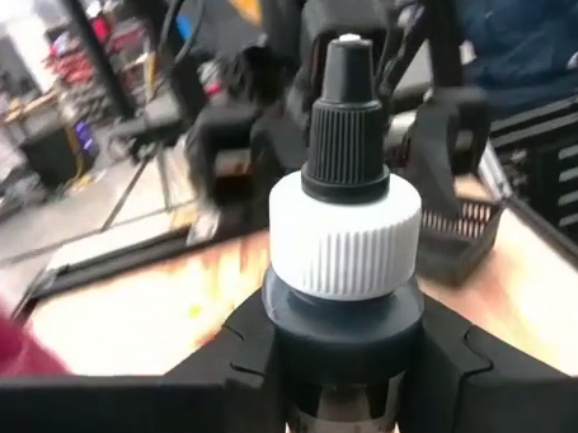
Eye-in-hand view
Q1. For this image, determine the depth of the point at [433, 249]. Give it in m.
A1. 0.458 m.

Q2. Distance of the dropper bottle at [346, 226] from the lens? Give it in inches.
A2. 2.7 in.

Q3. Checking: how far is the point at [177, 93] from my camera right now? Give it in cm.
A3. 53.4 cm.

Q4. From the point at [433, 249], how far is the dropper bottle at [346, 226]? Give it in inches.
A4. 16.5 in.

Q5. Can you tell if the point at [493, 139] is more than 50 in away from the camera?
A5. No.

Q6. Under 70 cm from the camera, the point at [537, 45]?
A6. No.

